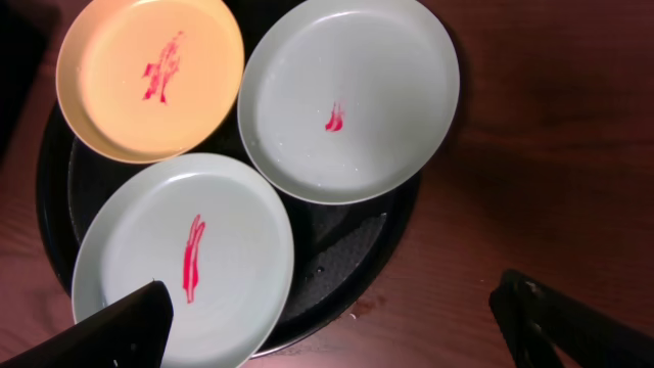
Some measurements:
Input: Assuming the fingertips can cover 4 inches in a straight line, is the smeared plate @ (189, 229) too far for them to reach?
(A) Yes (B) No
Output: A
Input: To line up sideways with the yellow plate @ (150, 60), should the gripper move to the left or to the right?
(A) left (B) right
Output: A
Input: For the gripper to back away from the yellow plate @ (150, 60), is the correct image-space direction up or down?
(A) down (B) up
Output: A
